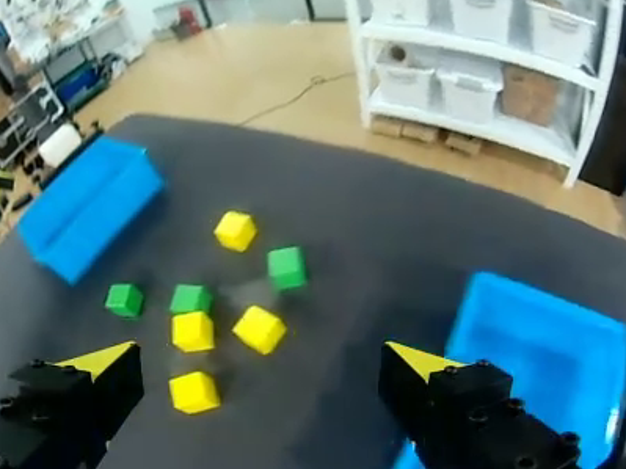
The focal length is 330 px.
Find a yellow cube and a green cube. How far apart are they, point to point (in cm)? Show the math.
Yellow cube: at (259, 328), depth ≈ 29.4 cm
Green cube: at (287, 273), depth ≈ 32.6 cm
Difference in the image plane ≈ 5.4 cm
Depth difference = 32.6 − 29.4 = 3.2 cm
Distance = √(difference in the image plane² + depth difference²) = √(5.4² + 3.2²) = 6.3 cm
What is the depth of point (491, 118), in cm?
121.3
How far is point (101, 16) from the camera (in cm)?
345.9
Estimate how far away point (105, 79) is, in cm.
351.4
